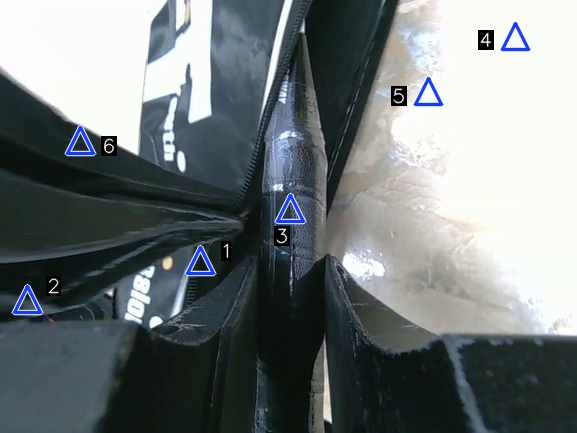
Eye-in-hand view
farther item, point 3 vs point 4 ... Point 4
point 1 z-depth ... 194 mm
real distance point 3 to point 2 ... 89 mm
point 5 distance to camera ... 196 mm
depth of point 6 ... 102 mm
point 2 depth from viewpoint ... 108 mm
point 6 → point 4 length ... 201 mm
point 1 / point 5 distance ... 157 mm
